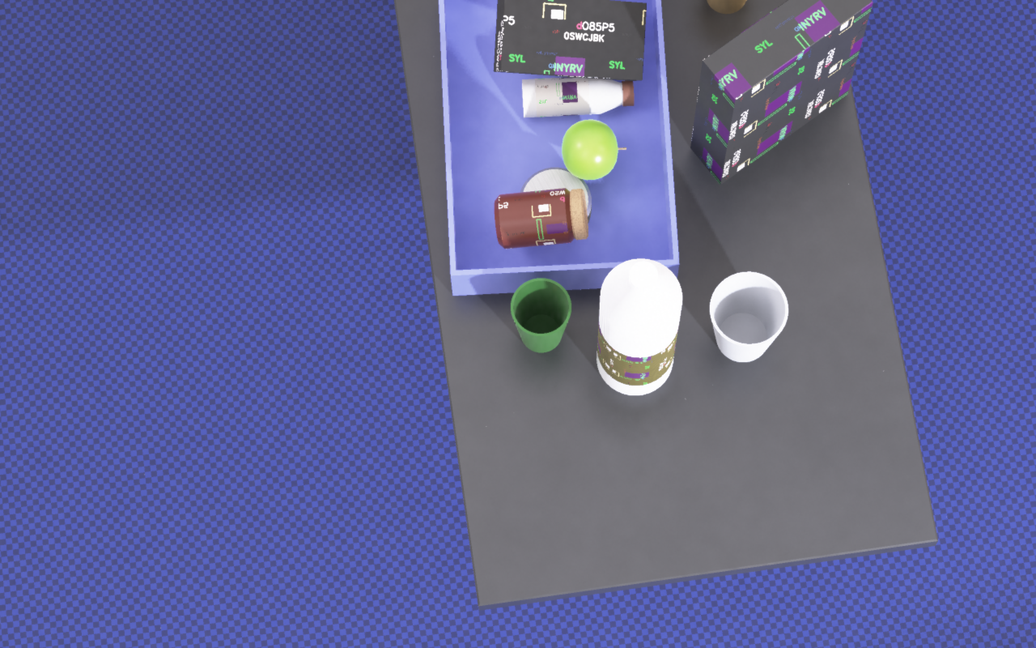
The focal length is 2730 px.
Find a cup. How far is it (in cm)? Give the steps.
Pixel: (747, 315)
Edges: (718, 346), (772, 280)
Span in the image = sqrt((772 - 718)^2 + (346 - 280)^2) = 85 px
Actual span ≈ 9.6 cm
Depth = focal length * actual span / span in the image = 2730 * 9.6 / 85 = 308.3 cm
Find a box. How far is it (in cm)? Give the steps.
Pixel: (571, 38)
Edges: (495, 33), (644, 41)
Span in the image = sqrt((644 - 495)^2 + (41 - 33)^2) = 149 px
Actual span ≈ 17.6 cm
Depth = focal length * actual span / span in the image = 2730 * 17.6 / 149 = 322.5 cm
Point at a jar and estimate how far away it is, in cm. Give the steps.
Pixel: (541, 218)
Edges: (495, 222), (586, 213)
Span in the image = sqrt((586 - 495)^2 + (222 - 213)^2) = 91 px
Actual span ≈ 10.4 cm
Depth = focal length * actual span / span in the image = 2730 * 10.4 / 91 = 312.0 cm
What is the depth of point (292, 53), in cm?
391.7
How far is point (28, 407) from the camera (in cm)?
376.7
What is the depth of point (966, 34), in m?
3.914
